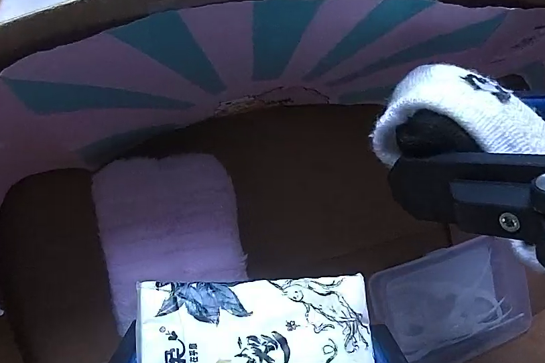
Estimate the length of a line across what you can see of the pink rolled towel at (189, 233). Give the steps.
Real size ≈ 5.2 cm
Opposite edges: (101, 250), (237, 224)
Size in the image = √((237 − 101)² + (250 − 224)²) = 138 px
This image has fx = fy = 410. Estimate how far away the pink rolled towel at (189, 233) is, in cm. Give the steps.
Depth = focal length × real size ÷ size in the image = 410 × 5.2 ÷ 138 = 15.4 cm
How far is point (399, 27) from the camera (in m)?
0.12
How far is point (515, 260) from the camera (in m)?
0.19
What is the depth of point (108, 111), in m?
0.13
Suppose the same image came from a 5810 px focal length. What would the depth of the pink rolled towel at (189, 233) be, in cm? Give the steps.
Depth = focal length × real size ÷ size in the image = 5810 × 5.2 ÷ 138 = 218.9 cm
